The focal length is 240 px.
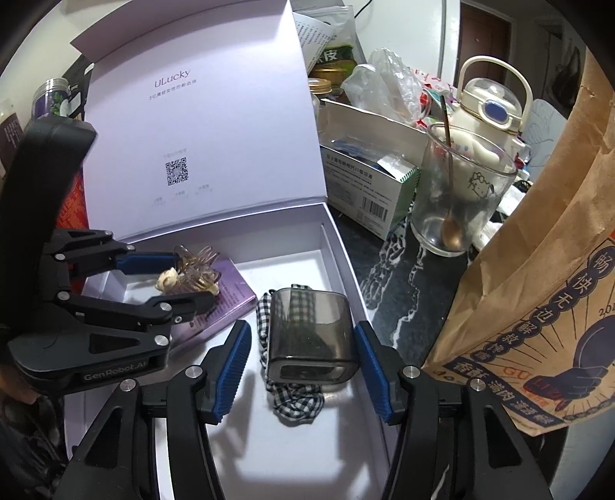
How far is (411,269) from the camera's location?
0.20 metres

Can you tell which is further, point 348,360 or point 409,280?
point 409,280

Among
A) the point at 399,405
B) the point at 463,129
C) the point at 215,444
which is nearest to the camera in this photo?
the point at 399,405

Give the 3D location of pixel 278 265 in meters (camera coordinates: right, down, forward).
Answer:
(-0.022, 0.002, 0.207)

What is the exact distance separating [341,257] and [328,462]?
0.14m

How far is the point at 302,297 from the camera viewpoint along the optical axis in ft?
0.38

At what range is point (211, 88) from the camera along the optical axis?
0.14 metres

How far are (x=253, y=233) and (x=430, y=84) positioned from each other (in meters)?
0.61

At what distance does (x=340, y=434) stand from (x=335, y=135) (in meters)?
0.26

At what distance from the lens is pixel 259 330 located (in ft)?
0.55

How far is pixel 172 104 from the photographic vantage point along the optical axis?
138 millimetres

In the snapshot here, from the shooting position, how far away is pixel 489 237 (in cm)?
20.2

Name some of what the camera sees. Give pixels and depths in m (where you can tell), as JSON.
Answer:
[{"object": "tall brown paper bag", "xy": [537, 269]}, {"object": "white carton", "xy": [369, 180], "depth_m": 0.191}, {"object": "lilac box", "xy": [269, 226], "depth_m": 0.183}, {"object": "smoky grey case", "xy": [309, 334], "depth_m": 0.099}, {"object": "handle", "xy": [526, 86]}, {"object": "black-and-white checked scrunchie", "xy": [295, 404], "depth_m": 0.122}]

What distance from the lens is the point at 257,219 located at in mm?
176

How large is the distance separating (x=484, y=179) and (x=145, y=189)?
0.856ft

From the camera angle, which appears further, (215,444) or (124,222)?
(124,222)

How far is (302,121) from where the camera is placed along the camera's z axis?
0.15 m

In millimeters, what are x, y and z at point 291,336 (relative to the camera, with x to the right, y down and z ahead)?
(-5, 32, 99)
